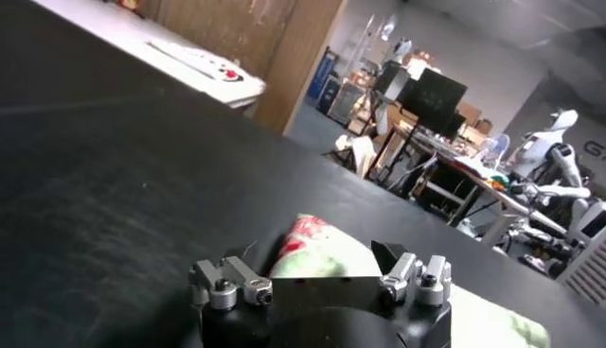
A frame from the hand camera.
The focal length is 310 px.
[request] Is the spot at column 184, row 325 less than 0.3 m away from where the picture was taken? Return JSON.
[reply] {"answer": true}
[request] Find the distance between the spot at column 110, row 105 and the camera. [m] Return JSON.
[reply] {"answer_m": 0.373}
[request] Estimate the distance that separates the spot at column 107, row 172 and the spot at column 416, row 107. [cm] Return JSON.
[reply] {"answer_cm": 219.4}
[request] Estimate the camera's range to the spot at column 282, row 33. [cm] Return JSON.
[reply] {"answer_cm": 134.2}
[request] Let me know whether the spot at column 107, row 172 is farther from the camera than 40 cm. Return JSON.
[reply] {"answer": false}
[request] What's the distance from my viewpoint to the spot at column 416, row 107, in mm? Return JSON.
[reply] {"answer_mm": 2174}
